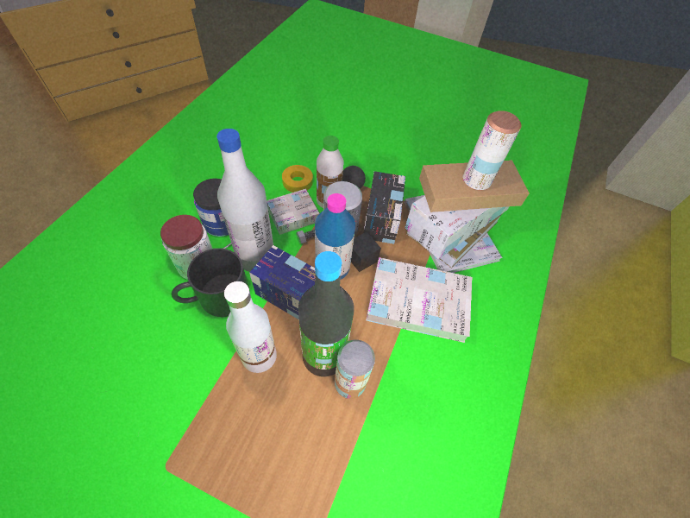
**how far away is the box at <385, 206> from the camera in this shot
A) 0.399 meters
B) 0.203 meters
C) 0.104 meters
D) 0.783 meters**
D

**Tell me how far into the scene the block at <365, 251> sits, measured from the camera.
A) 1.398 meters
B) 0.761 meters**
B

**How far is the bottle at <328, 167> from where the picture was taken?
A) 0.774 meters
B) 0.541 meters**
A

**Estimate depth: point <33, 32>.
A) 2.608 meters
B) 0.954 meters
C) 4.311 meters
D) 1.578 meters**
D

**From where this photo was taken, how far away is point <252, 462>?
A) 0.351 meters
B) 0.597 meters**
B

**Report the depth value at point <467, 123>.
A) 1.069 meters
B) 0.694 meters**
A

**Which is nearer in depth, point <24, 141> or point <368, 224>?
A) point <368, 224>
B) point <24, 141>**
A

